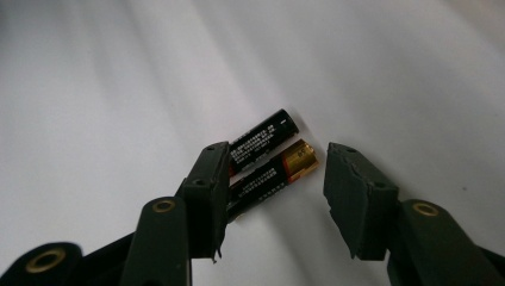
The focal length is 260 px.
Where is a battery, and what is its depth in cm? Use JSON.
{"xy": [295, 162], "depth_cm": 10.9}
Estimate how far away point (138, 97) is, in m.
0.157
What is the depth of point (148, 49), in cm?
16.5
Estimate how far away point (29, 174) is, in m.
0.167
